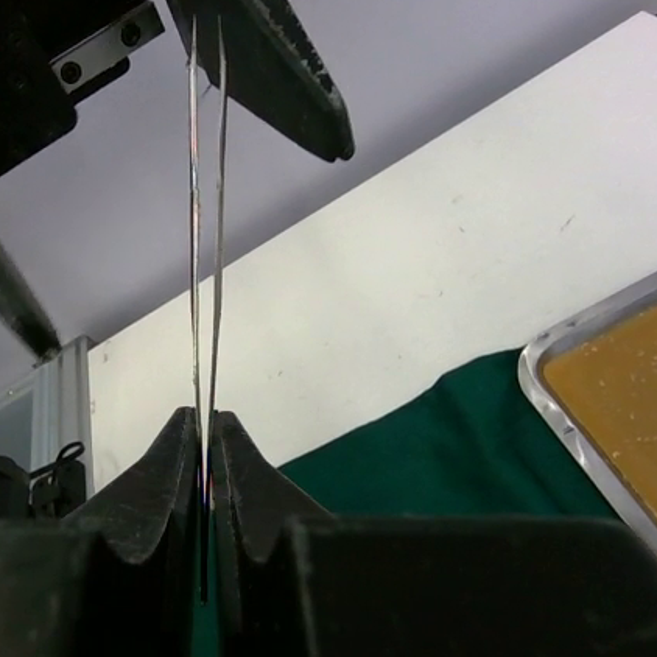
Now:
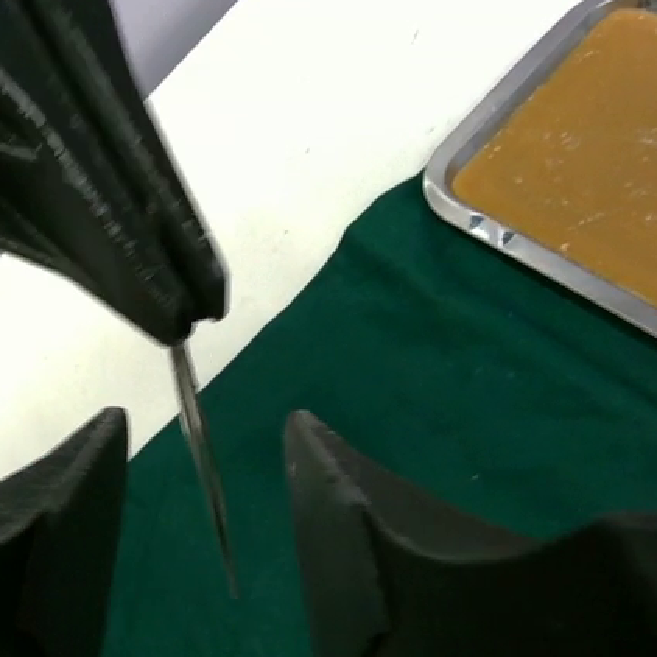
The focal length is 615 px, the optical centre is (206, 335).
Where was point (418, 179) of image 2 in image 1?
[516, 353]
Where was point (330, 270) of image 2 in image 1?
[421, 402]
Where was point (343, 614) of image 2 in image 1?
on the gripper
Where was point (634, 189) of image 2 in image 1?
out of view
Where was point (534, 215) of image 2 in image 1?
[601, 418]
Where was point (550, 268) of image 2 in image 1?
[592, 469]
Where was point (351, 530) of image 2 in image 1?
on the gripper
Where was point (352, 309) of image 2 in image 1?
[426, 440]
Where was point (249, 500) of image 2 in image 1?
hidden
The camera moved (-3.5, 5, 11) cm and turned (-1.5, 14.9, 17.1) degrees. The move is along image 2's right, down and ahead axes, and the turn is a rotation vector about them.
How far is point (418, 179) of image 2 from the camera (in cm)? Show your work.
In image 1: (516, 353)
Lens distortion: small
With the camera's turn undone = (516, 353) rotated by (1.5, -14.9, -17.1) degrees = (328, 275)
Parallax in y = 275 - 179 = 96 px
Pixels from centre = 275 - 335 = -60 px
Depth = (focal length · move down - pixels from centre · move ahead) / parallax = (615 · 5 - (-60) · 11) / 96 = (3075 - (-660)) / 96 = 3735 / 96 = 38.9 cm
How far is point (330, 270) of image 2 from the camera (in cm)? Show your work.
In image 1: (421, 402)
Lens distortion: small
With the camera's turn undone = (421, 402) rotated by (1.5, -14.9, -17.1) degrees = (262, 343)
Parallax in y = 343 - 270 = 73 px
Pixels from centre = 343 - 335 = 8 px
Depth = (focal length · move down - pixels from centre · move ahead) / parallax = (615 · 5 - 8 · 11) / 73 = (3075 - 88) / 73 = 2987 / 73 = 40.9 cm
